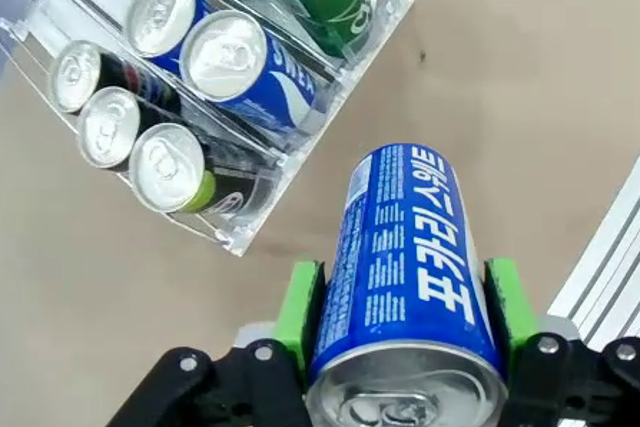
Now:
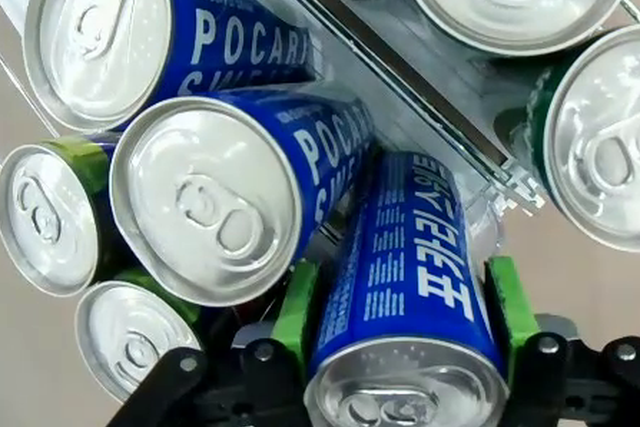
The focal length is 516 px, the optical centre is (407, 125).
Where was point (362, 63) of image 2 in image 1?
hidden
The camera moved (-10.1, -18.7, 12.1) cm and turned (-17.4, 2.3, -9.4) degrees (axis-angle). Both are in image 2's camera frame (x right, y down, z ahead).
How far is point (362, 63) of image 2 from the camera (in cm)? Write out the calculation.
Same point in image 1: hidden, so can't triangulate
Depth ≈ 24.4 cm
